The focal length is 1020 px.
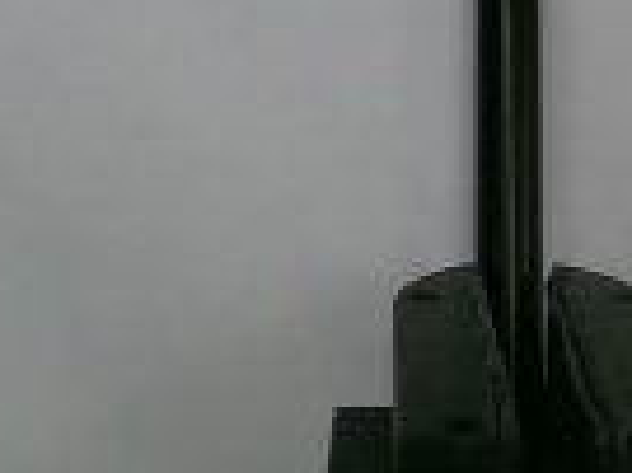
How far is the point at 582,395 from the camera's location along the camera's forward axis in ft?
0.26

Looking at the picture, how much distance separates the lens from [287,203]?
118mm

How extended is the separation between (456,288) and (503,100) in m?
0.03

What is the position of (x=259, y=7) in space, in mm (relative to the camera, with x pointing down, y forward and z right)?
(-27, 123, -6)

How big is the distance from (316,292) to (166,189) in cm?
2.1

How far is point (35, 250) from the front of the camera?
0.398 ft

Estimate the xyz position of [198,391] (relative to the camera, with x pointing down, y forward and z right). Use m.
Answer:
(0.017, 0.115, -0.013)

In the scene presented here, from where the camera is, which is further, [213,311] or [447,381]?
[213,311]

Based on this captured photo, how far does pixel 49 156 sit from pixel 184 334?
0.03 m

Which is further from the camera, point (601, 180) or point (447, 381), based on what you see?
point (601, 180)

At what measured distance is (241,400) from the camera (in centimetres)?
11.4

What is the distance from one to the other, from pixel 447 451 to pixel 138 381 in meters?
0.05

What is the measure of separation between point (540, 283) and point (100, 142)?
0.181 ft

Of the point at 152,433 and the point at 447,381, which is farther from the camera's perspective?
the point at 152,433

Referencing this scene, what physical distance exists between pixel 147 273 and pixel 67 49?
0.096 feet

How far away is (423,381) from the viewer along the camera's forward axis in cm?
7.9

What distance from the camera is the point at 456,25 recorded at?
119 millimetres

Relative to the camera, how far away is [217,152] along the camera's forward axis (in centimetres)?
12.0

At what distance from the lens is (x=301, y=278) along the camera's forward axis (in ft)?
0.38

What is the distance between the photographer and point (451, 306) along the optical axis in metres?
0.09

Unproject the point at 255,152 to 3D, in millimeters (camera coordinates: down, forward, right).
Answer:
(-10, 120, -7)
